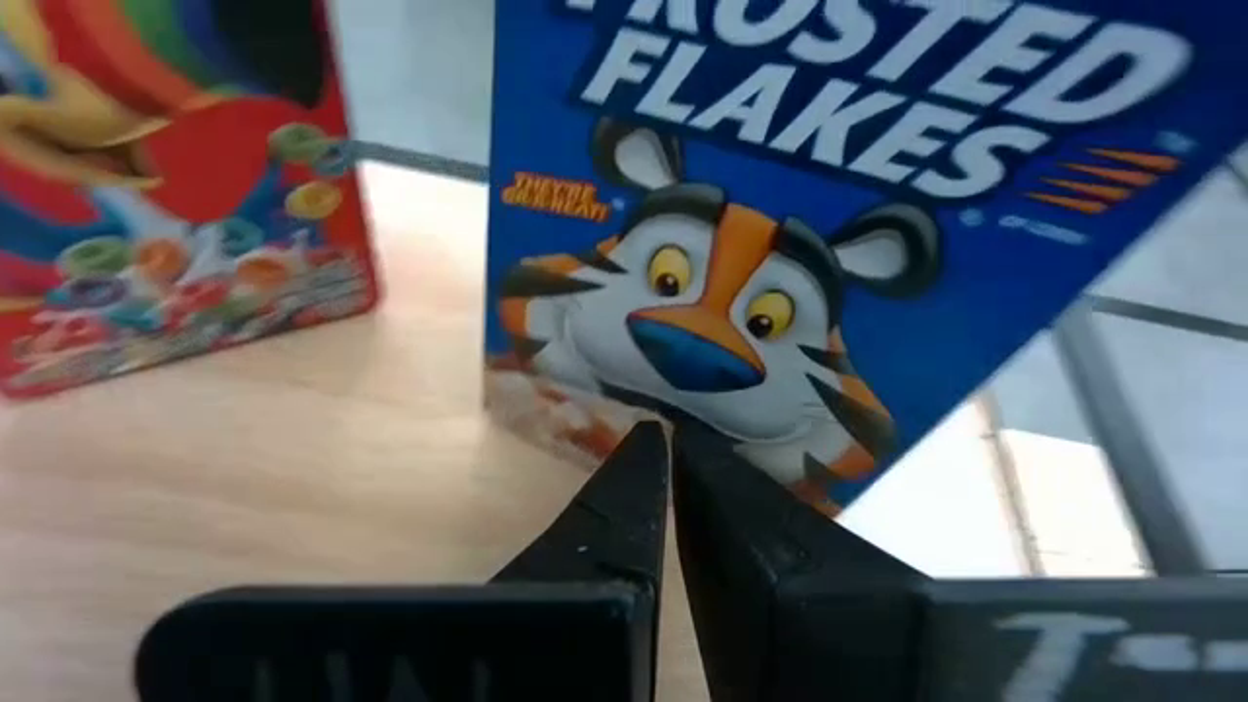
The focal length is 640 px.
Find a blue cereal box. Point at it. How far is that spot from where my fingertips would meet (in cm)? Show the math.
Where the fingertips would meet: at (682, 456), depth ≈ 10.9 cm
Blue cereal box: at (821, 186), depth ≈ 7.1 cm
Forward = object depth - fingertip depth = 7.1 - 10.9 = -3.8 cm
Right of the fingertips ≈ 1.2 cm
Down from the fingertips ≈ -3.7 cm
Total distance = √(forward² + right² + down²) = √((-3.8)² + 1.2² + (-3.7)²) = 5.4 cm
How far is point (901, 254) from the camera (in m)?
0.073
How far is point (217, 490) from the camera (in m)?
0.120
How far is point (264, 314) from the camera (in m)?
0.135
